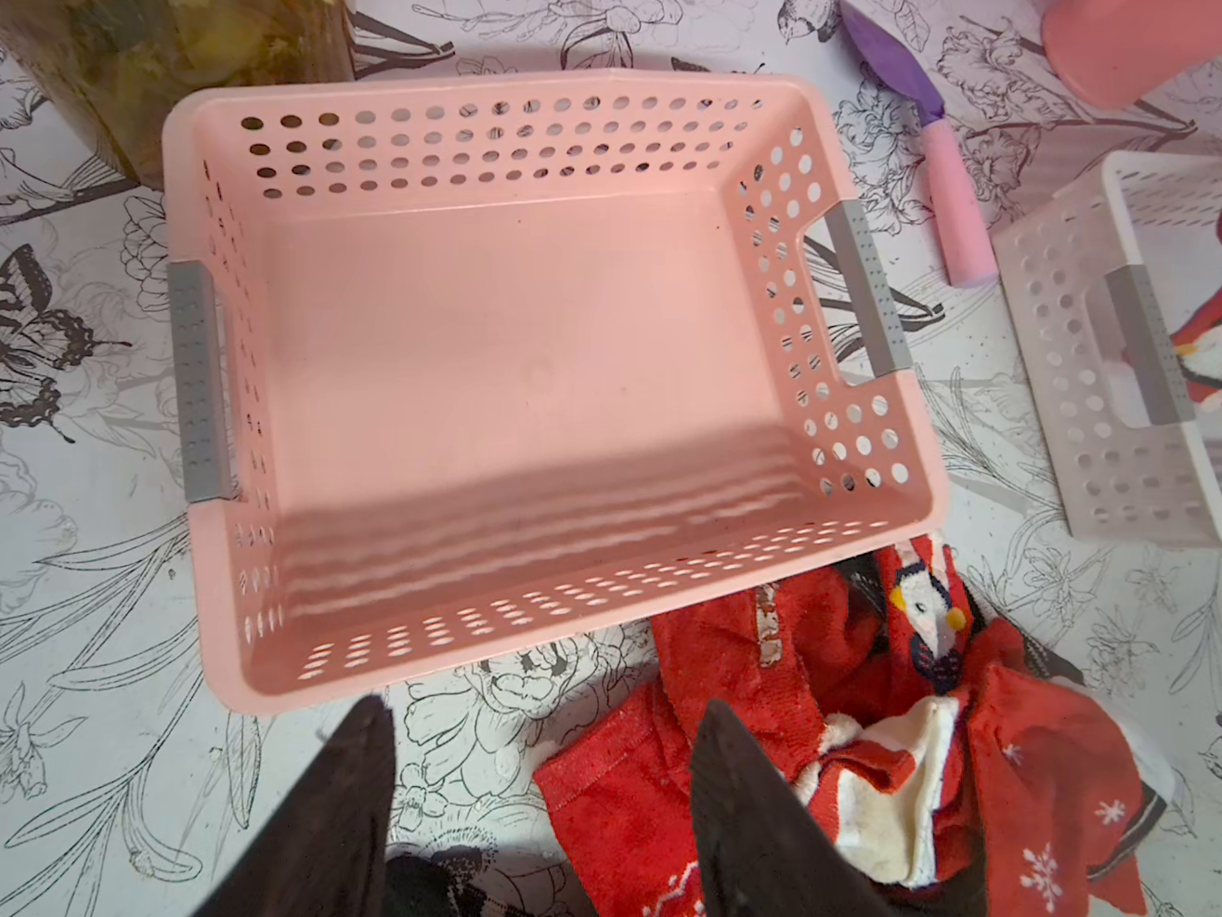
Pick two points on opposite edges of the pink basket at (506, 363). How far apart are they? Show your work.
Real span ≈ 29.4 cm
Edge pixels: (179, 408), (904, 338)
Apparent span = sqrt((904 - 179)^2 + (408 - 338)^2) = 728 px
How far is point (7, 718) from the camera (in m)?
0.24
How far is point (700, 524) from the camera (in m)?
0.32
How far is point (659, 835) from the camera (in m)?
0.26
